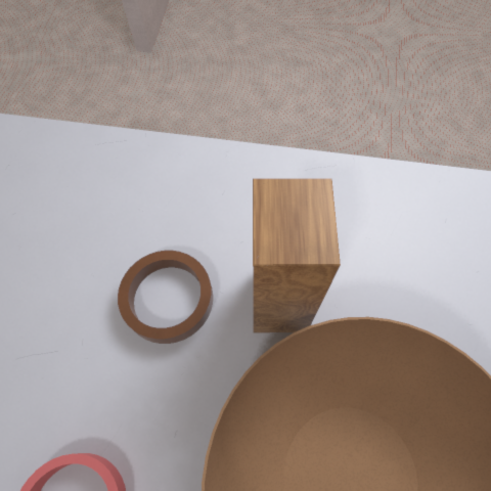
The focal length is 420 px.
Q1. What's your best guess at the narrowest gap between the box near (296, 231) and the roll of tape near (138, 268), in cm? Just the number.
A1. 4

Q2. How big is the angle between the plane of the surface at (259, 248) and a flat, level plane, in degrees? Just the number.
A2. 2

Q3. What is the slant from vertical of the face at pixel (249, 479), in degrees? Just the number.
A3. 48

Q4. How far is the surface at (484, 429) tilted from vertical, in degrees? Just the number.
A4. 28

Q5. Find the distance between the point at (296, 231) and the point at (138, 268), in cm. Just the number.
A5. 23

